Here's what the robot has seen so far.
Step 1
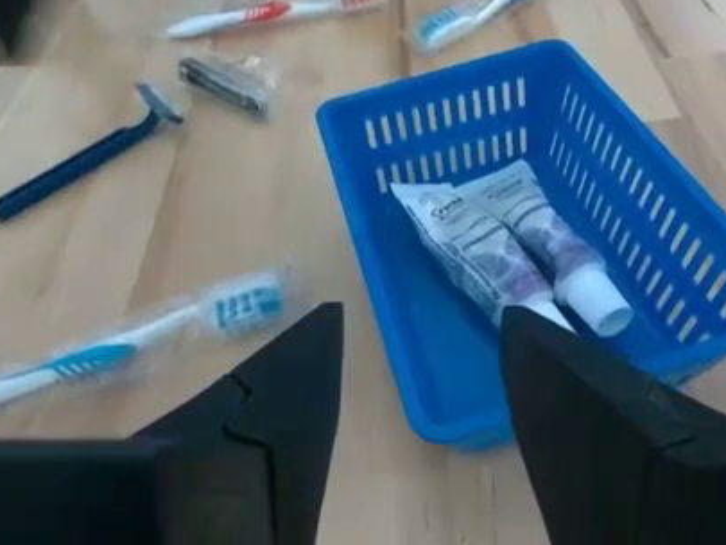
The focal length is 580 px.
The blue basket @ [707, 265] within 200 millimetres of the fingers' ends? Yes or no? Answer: Yes
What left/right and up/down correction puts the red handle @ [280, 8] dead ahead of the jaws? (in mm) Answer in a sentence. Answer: To point right at the red handle @ [280, 8], I need to shift 80 millimetres to the left and 56 millimetres up.
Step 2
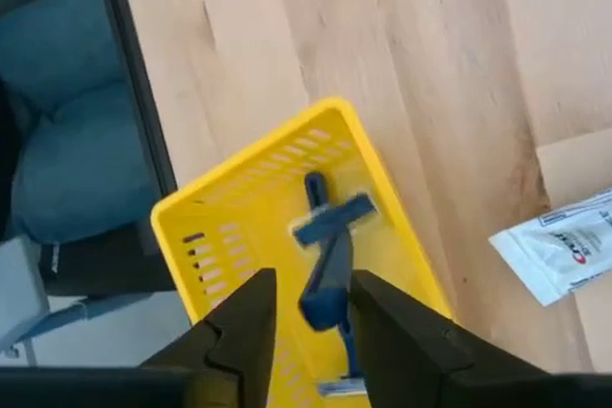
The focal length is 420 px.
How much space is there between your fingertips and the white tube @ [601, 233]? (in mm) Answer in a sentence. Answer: The distance from the fingertips to the white tube @ [601, 233] is 112 millimetres.
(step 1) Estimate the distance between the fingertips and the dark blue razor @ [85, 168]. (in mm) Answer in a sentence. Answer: The dark blue razor @ [85, 168] sits 289 millimetres from the gripper's fingertips.
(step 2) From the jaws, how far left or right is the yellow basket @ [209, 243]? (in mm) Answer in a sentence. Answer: Lining my fingers up with the yellow basket @ [209, 243] takes a sideways move of 47 millimetres to the left.
